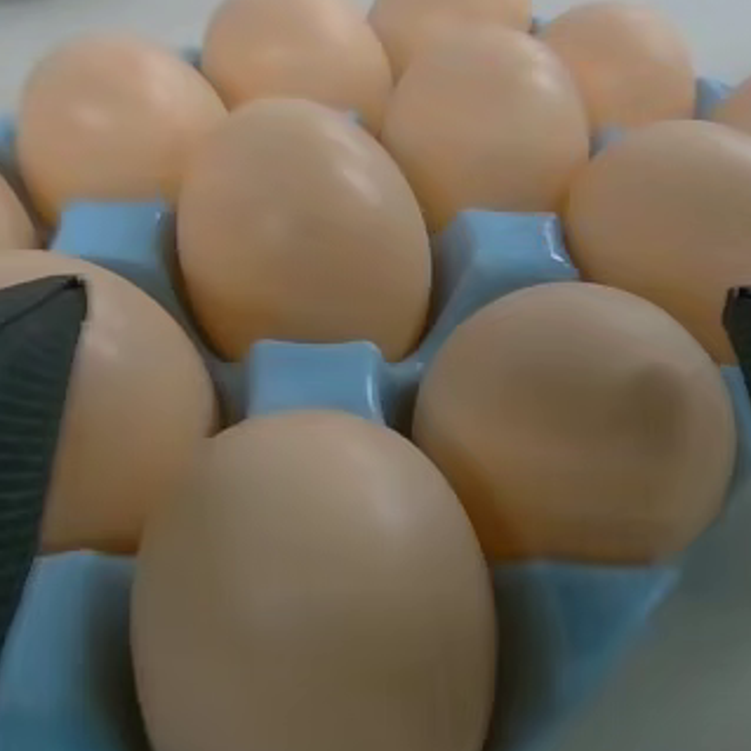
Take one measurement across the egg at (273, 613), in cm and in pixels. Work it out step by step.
Physical size ≈ 3.6 cm
Endpoints: (133, 613), (493, 613)
Apparent size = 493 − 133 = 360 px
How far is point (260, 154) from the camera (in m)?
0.141
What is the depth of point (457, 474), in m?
0.113
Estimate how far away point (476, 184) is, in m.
0.166
